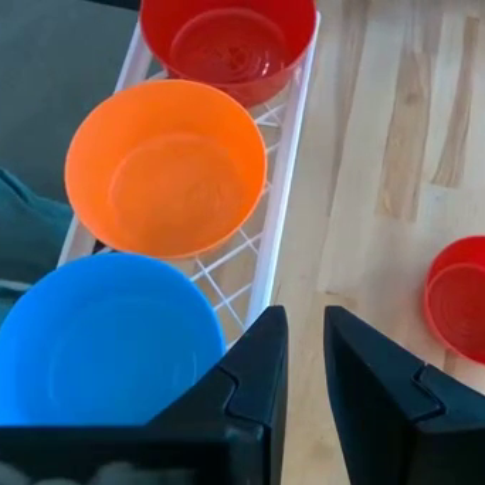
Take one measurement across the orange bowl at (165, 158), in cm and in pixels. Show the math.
Actual size ≈ 12.4 cm
Edge pixels: (65, 168), (265, 168)
Size in pixels = 265 − 65 = 200 px
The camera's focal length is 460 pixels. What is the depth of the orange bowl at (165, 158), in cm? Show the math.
Depth = focal length × actual size / size in pixels = 460 × 12.4 / 200 = 28.5 cm
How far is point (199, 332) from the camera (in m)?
0.25
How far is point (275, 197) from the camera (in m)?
0.32
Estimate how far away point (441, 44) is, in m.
0.55
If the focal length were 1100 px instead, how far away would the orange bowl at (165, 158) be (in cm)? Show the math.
Depth = focal length × actual size / size in pixels = 1100 × 12.4 / 200 = 68.2 cm
